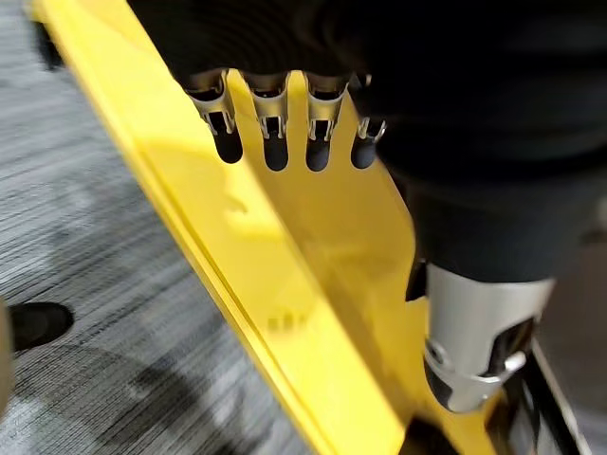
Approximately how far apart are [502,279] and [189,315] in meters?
0.59

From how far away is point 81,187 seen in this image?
1.744ft

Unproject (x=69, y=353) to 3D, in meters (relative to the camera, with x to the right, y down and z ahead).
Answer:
(-0.395, 0.194, 0.464)

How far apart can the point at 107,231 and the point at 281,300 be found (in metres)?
0.36

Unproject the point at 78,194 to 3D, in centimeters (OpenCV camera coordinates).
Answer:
(-43.1, -7.4, 52.6)

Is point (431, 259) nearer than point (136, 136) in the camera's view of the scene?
Yes

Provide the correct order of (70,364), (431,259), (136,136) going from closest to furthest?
1. (431,259)
2. (136,136)
3. (70,364)

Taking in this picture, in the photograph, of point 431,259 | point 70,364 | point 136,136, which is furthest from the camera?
point 70,364

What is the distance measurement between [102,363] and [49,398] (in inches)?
3.18

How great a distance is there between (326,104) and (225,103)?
0.05 metres

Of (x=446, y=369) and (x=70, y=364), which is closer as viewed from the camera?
(x=446, y=369)

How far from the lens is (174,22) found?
0.218ft

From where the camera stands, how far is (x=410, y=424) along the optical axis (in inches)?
20.18

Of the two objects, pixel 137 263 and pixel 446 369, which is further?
pixel 137 263

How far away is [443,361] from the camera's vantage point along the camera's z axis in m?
0.10

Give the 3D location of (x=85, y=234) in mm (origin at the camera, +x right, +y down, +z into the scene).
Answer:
(-410, 0, 519)

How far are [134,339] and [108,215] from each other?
0.24 metres

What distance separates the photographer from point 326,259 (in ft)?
1.60

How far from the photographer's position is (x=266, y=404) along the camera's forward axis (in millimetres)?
595

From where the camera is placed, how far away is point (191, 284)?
587 millimetres

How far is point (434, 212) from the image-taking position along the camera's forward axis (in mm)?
67

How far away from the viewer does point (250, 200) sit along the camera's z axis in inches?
17.70

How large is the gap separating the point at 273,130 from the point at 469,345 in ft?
0.42
